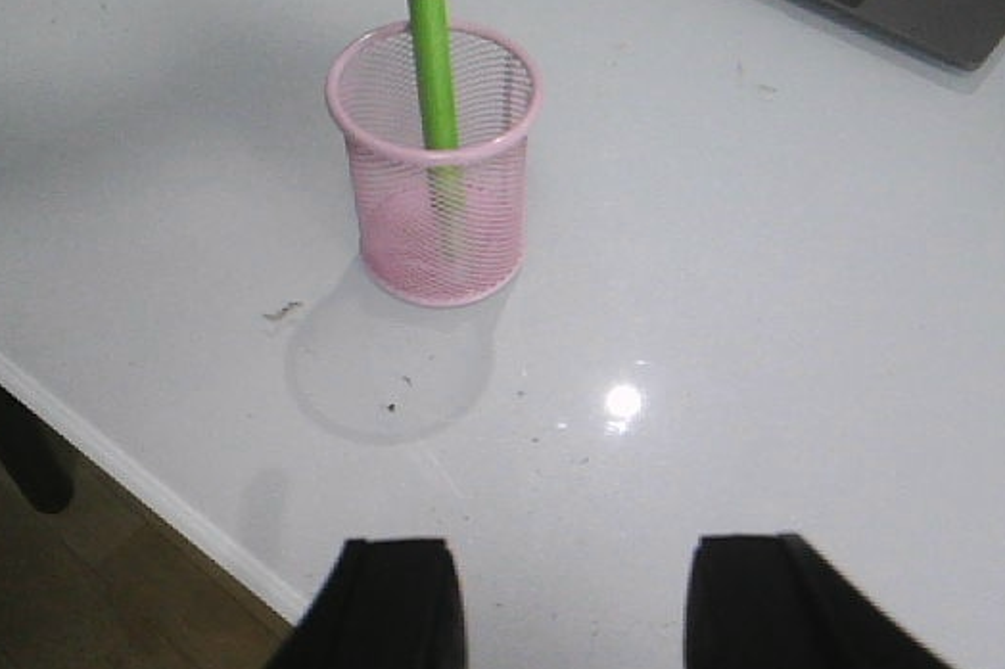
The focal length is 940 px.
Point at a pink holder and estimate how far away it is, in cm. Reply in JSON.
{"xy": [440, 213], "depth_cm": 39.9}
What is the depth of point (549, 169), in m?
0.510
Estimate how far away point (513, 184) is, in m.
0.410
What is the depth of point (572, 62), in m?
0.566
